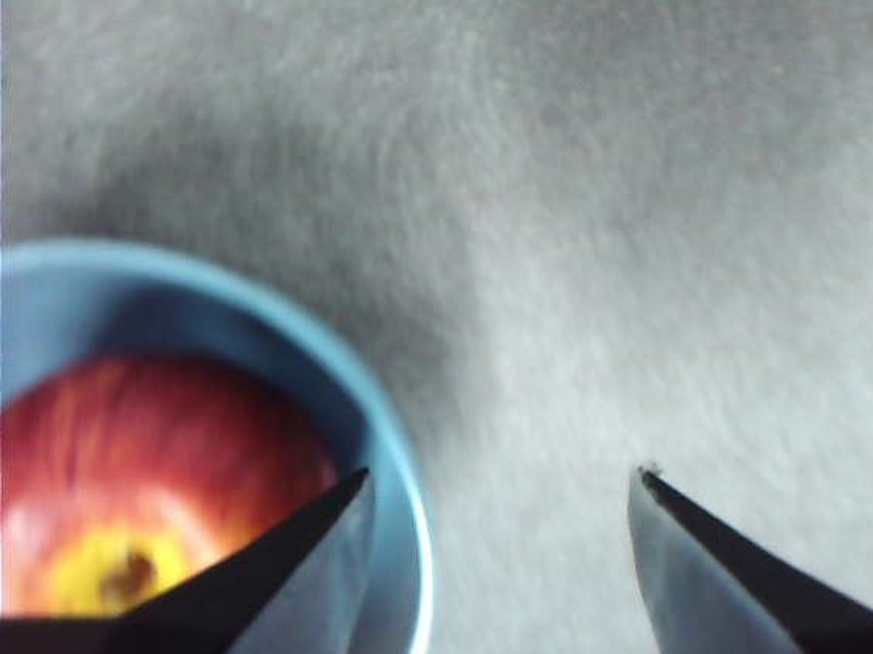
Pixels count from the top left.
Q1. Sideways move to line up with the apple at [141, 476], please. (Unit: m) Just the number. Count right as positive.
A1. -0.064

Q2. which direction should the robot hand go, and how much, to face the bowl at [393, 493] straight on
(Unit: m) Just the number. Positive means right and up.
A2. [-0.025, -0.014]

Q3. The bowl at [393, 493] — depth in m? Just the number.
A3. 0.156

